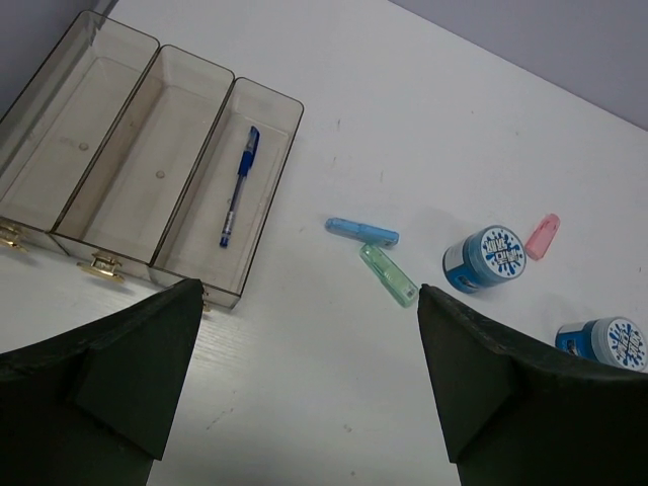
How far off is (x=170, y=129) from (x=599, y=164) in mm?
660

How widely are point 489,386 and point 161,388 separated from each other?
8.8cm

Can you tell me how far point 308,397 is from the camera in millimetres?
392

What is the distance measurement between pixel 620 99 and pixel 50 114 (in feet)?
2.82

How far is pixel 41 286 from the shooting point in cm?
35.2

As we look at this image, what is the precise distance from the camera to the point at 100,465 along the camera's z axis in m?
0.09

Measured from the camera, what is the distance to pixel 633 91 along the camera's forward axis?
2.201ft

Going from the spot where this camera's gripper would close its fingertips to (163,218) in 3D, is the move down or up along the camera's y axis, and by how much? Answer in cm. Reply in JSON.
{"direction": "up", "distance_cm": 4.6}

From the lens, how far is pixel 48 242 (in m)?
0.34

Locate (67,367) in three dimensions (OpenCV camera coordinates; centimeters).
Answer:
(-4.7, 2.2, 7.3)

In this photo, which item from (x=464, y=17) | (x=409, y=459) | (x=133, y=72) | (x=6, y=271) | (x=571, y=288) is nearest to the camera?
(x=6, y=271)

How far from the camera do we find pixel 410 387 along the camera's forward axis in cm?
42.8

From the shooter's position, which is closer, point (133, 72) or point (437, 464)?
point (437, 464)

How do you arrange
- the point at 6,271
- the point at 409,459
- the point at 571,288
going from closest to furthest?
the point at 6,271
the point at 409,459
the point at 571,288

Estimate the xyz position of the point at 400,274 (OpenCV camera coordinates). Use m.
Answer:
(0.087, 0.032, 0.452)

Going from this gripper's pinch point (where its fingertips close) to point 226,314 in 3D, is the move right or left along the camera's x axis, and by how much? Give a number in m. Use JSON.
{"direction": "left", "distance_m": 0.091}

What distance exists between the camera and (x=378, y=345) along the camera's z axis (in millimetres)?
431

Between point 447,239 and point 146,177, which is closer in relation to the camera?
point 146,177

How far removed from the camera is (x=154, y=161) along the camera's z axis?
1.375 ft

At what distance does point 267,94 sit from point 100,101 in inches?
7.06

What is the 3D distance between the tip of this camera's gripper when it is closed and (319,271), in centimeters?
28.9

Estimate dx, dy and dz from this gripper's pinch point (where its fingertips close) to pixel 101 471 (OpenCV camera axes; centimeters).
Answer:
(-4.3, 3.3, -6.3)

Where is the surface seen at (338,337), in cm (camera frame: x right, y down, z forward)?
(1.6, 9.6, 42.1)

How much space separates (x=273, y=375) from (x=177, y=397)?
27.3 cm

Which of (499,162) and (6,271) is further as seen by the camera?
(499,162)

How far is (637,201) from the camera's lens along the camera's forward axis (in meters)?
0.65

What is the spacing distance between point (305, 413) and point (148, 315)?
31.7 cm
